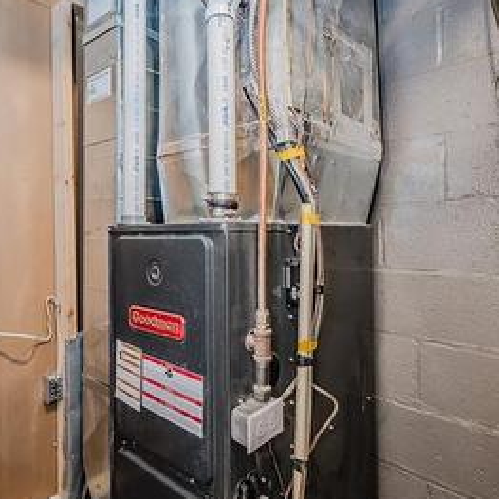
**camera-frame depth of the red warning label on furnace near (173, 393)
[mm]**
I'd estimate 928 millimeters.

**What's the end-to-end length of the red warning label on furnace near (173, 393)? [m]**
I'd say 0.183 meters.

